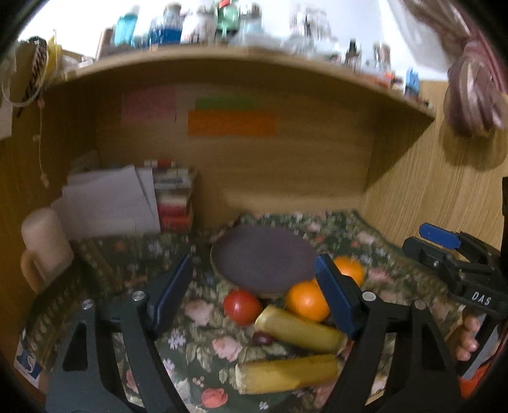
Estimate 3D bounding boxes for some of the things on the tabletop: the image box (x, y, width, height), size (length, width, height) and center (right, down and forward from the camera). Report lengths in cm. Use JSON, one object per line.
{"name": "red tomato", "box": [223, 290, 39, 36], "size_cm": [4.5, 3.2, 3.5], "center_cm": [-1.6, 13.2, 22.3]}

